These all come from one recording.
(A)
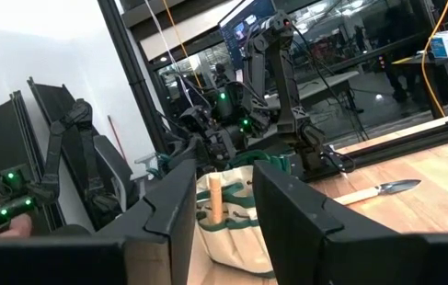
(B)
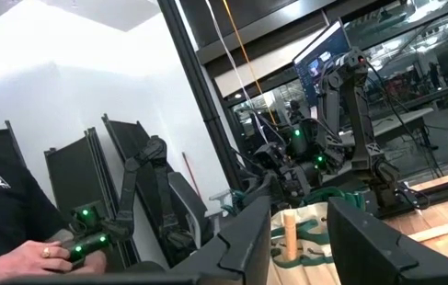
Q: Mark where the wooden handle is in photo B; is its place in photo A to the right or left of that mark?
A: Left
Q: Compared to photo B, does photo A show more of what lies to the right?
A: Yes
